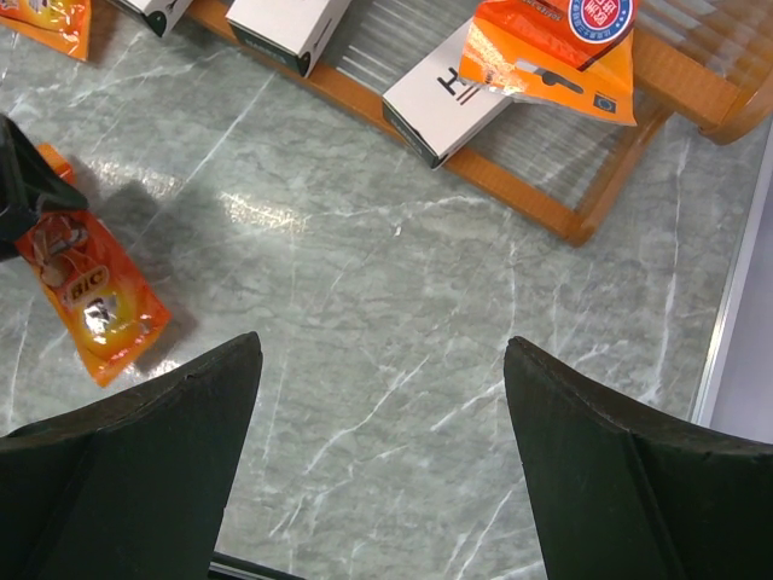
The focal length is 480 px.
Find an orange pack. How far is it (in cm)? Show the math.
Pixel: (553, 51)
Edges: (462, 58), (632, 62)
Span in pixels = √((632 - 462)² + (62 - 58)²) = 170 px
Actual span ≈ 6.9 cm
Distance from the camera = focal length × actual span / span in pixels = 480 × 6.9 / 170 = 19.5 cm
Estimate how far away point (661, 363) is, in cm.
37.2
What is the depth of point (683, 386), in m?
0.37
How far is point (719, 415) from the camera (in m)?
0.38
